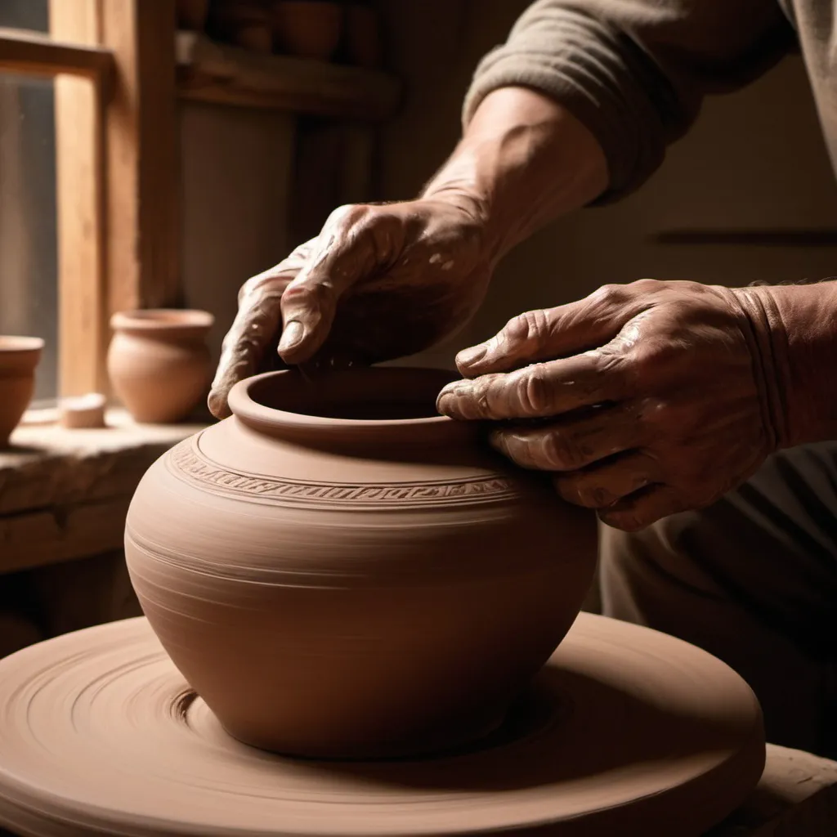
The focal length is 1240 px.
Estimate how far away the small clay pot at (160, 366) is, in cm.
282.4
